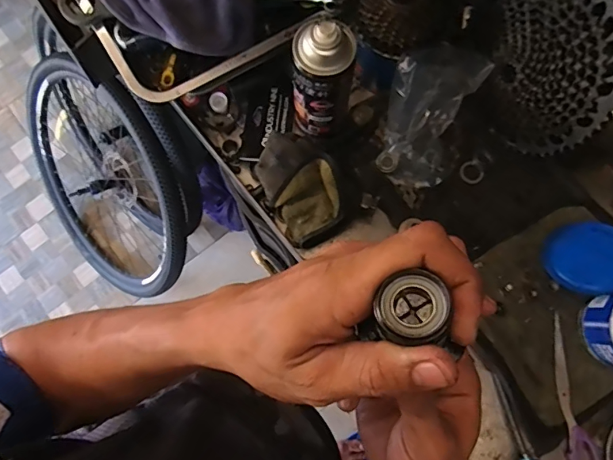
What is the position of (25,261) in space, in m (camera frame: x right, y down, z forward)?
(-0.881, 0.101, 1.470)

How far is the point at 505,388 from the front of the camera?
53.7 centimetres

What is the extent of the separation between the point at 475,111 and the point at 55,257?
133.6cm

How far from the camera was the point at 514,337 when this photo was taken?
54.4cm

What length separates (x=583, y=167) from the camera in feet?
1.920

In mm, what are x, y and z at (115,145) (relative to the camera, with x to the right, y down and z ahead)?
(-500, -220, 1237)

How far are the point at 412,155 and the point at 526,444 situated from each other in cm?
36.5

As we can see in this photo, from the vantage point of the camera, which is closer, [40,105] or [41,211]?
[40,105]

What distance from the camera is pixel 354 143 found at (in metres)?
0.596

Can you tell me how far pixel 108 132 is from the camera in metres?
1.217

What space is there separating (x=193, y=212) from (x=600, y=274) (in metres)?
0.883

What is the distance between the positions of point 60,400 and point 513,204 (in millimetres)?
537

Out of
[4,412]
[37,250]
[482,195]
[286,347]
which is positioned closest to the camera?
[286,347]

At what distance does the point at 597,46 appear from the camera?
17.94 inches

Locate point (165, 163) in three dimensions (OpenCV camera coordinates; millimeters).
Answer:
(-320, -150, 1067)

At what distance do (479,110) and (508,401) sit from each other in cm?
37.3

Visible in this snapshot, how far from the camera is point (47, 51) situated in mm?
1189

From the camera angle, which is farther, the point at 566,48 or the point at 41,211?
the point at 41,211

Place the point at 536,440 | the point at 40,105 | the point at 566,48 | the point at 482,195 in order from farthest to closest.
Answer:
1. the point at 40,105
2. the point at 482,195
3. the point at 536,440
4. the point at 566,48

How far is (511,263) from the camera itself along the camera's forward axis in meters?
0.566

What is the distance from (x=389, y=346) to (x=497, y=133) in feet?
1.651

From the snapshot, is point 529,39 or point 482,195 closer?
point 529,39

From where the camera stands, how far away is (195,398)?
1.434ft
